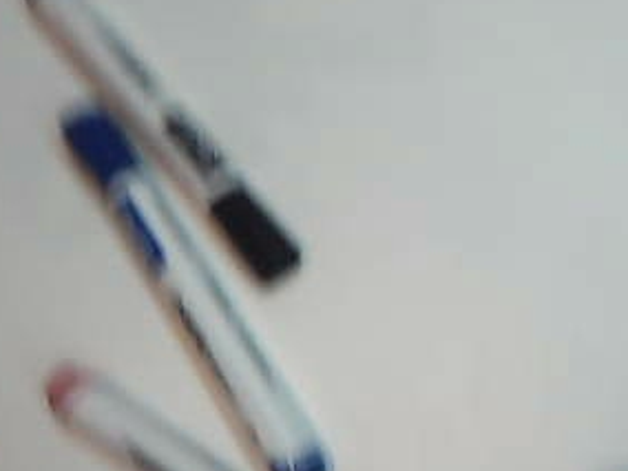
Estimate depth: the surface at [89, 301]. 326 mm
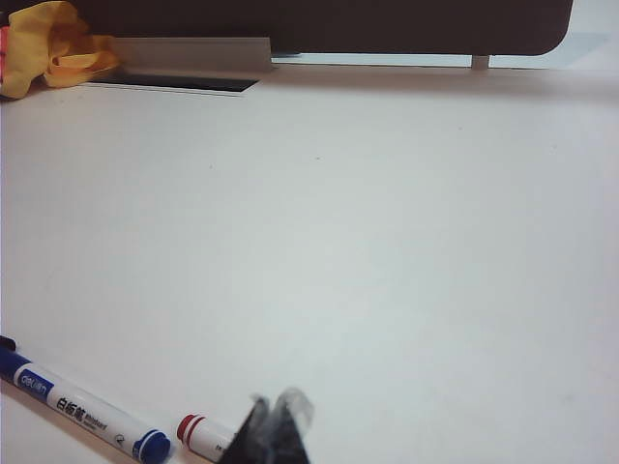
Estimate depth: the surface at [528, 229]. 331 mm
